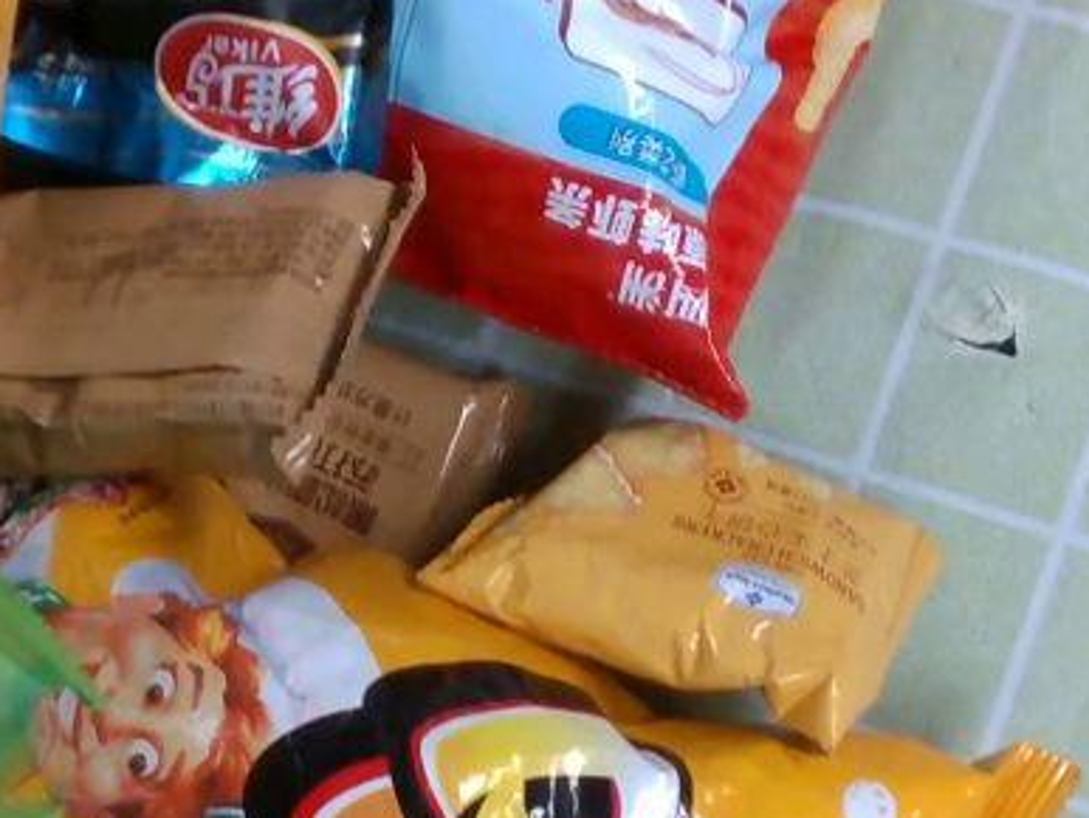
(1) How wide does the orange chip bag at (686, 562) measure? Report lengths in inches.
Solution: 2.7 in
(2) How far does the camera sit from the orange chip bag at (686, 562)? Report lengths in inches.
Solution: 11.7 in
